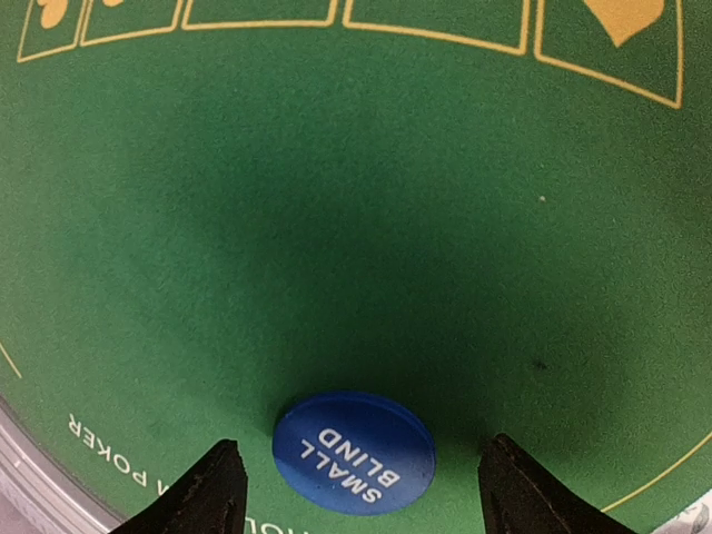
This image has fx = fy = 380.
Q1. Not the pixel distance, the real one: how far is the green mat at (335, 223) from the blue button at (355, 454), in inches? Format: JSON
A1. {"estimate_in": 2.5}

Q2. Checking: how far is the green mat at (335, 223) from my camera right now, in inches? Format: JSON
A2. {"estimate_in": 3.5}

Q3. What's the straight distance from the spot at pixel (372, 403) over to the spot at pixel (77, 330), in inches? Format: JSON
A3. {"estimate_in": 4.3}

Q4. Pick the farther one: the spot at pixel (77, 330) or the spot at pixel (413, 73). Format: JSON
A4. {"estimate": "spot at pixel (77, 330)"}

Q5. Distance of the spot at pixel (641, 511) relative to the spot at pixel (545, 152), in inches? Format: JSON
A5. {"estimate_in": 5.4}

